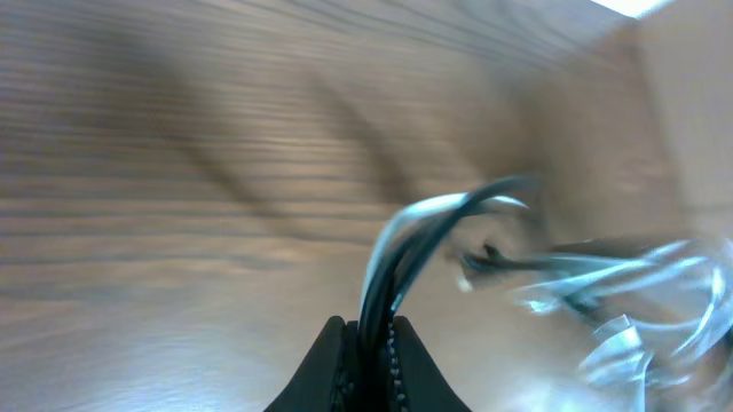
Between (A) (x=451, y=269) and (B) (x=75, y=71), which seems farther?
(A) (x=451, y=269)

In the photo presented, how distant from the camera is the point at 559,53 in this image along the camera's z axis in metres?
0.55

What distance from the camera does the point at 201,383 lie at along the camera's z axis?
215 mm

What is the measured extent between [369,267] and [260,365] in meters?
0.10

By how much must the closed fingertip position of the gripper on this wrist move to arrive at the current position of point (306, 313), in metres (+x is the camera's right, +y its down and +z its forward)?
(-0.043, 0.040, 0.162)

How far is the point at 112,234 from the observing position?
20.6 centimetres

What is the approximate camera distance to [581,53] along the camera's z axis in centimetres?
58.6

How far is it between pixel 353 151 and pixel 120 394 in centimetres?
21.7

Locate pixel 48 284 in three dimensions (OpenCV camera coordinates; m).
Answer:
(-0.163, 0.039, 0.187)

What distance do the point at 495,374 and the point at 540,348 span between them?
2.96 inches

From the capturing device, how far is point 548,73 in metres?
0.51

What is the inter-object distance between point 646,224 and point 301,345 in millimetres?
600

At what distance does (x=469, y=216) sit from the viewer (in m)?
0.37

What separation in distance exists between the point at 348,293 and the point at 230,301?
0.09 meters

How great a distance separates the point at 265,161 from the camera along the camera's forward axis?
0.26 meters

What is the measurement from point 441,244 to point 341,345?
0.880 ft

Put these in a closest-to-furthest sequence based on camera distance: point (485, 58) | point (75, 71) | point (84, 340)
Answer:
point (84, 340) → point (75, 71) → point (485, 58)

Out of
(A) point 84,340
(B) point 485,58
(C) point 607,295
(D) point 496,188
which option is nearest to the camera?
(A) point 84,340

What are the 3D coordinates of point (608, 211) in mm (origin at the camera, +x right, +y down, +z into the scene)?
(343, 6, 530)

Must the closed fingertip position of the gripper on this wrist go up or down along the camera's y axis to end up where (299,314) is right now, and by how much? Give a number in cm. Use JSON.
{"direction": "down", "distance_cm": 4.0}

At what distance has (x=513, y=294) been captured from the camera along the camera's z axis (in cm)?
38.0

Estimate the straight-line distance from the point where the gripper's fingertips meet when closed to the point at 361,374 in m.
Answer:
0.01

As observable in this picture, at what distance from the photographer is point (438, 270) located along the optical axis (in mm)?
331

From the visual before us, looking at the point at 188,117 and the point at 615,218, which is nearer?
the point at 188,117

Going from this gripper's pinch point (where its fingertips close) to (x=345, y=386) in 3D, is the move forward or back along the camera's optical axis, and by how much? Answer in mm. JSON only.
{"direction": "back", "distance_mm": 21}

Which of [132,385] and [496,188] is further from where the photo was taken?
[496,188]

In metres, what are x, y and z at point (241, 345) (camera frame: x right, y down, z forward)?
(-0.080, 0.086, 0.231)
